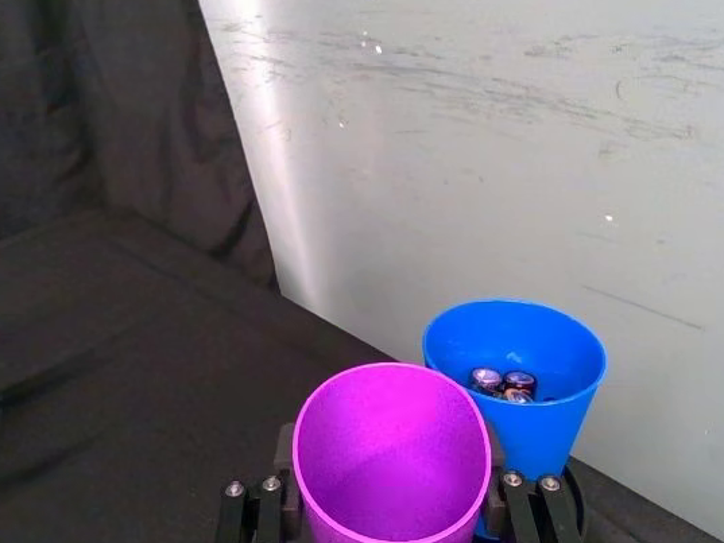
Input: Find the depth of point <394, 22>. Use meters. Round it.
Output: 0.64 m
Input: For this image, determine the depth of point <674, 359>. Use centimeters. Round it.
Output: 57 cm
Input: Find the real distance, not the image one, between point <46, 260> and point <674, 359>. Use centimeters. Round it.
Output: 73 cm
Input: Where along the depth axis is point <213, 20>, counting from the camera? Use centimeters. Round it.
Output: 91 cm
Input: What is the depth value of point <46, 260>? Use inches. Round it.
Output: 25 in
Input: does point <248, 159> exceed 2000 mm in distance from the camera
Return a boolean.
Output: false
